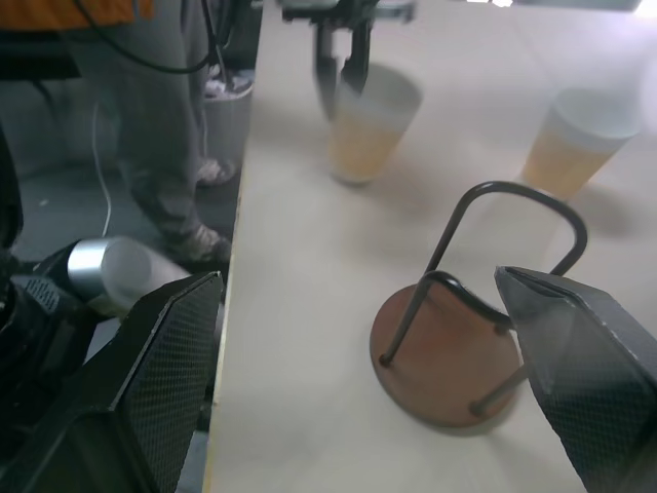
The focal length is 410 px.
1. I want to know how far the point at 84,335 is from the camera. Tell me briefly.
About 39.0 cm.
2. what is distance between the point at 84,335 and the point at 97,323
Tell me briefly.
Around 3.7 cm.
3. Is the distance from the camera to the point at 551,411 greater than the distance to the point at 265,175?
No.
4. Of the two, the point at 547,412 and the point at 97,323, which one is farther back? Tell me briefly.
Farther: the point at 97,323
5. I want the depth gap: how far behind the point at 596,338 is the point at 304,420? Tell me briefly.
19.1 cm more distance.
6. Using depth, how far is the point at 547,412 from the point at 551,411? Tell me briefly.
0.2 cm or so.
